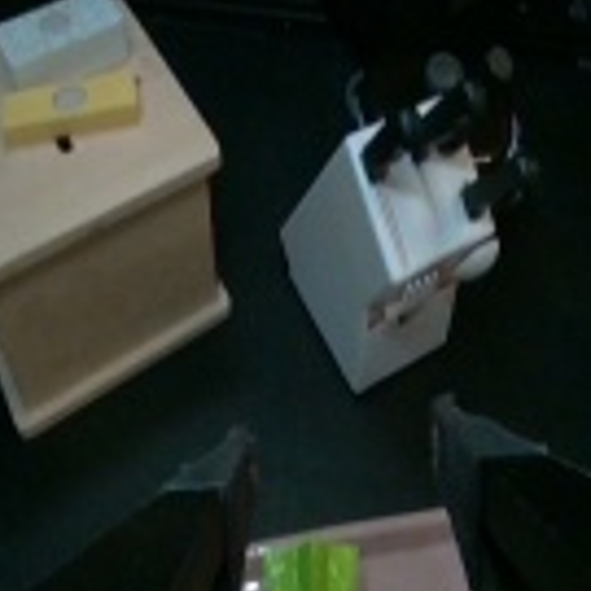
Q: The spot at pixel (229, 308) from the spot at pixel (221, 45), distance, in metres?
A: ~0.228 metres
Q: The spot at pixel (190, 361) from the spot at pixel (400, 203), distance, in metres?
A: ~0.167 metres
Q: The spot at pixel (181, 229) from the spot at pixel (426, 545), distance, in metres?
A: ~0.197 metres
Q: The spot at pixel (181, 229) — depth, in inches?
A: Somewhere near 16.1 inches.
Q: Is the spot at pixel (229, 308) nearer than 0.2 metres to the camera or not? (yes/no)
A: no
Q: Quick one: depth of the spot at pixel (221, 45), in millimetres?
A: The depth is 621 millimetres.
